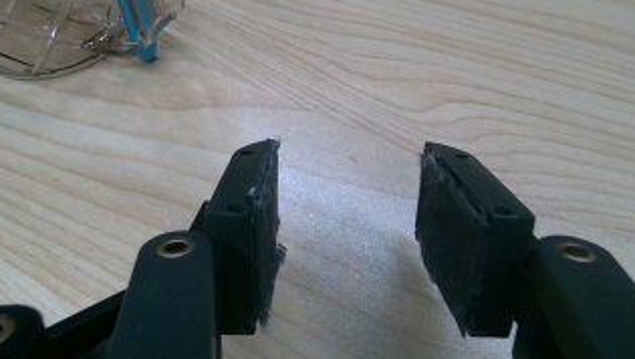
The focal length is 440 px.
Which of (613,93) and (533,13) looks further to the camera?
(533,13)

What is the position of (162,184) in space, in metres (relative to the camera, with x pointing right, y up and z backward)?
(-0.047, -0.001, -0.132)

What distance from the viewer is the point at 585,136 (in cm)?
13.4

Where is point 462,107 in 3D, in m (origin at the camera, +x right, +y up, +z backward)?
(0.047, 0.023, -0.142)

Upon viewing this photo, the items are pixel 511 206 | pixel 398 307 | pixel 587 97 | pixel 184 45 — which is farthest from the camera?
pixel 184 45

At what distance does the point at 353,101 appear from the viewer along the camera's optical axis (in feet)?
0.48

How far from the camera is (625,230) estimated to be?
119 millimetres

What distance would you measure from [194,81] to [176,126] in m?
0.02

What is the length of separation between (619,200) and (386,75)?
0.259 feet

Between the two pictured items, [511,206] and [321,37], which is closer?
[511,206]

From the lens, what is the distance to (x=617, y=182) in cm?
12.6

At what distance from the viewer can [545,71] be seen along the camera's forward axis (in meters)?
0.15

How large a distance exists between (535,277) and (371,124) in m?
0.08

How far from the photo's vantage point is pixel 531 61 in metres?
0.15

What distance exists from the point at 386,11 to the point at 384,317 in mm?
115

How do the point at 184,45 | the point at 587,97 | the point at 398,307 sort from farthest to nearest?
the point at 184,45 → the point at 587,97 → the point at 398,307

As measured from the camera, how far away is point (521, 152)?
0.434ft

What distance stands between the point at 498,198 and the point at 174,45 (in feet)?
0.44

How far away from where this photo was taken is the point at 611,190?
0.12 metres

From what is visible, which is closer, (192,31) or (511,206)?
(511,206)

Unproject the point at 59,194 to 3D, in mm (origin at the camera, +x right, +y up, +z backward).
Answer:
(-79, -5, -132)

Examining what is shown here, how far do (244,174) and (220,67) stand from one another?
0.08 meters

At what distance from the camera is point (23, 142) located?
14.3cm
